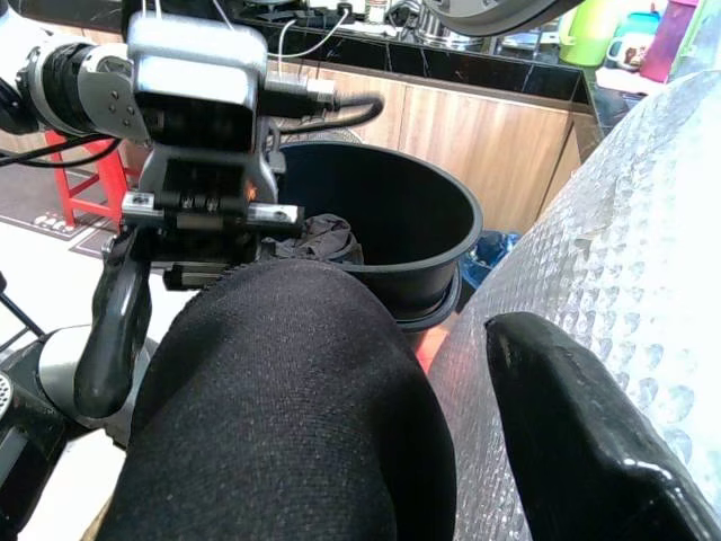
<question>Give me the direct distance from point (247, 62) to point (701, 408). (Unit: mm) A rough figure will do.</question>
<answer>approximately 159mm</answer>
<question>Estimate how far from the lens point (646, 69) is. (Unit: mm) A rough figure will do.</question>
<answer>approximately 1145mm</answer>
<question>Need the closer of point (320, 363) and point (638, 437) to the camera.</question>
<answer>point (638, 437)</answer>
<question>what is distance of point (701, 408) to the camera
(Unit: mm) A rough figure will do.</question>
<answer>approximately 98mm</answer>
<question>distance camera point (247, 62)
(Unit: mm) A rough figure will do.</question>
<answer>approximately 150mm</answer>
